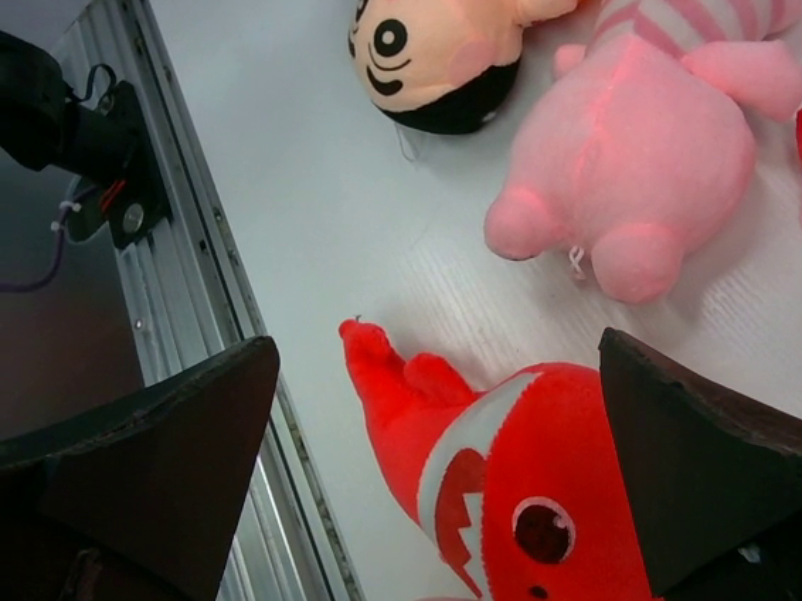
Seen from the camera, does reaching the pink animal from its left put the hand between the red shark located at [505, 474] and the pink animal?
yes

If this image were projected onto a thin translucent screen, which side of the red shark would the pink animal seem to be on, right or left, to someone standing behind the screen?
left

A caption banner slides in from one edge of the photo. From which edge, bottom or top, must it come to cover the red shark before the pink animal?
bottom

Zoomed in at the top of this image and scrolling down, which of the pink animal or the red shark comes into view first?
the pink animal

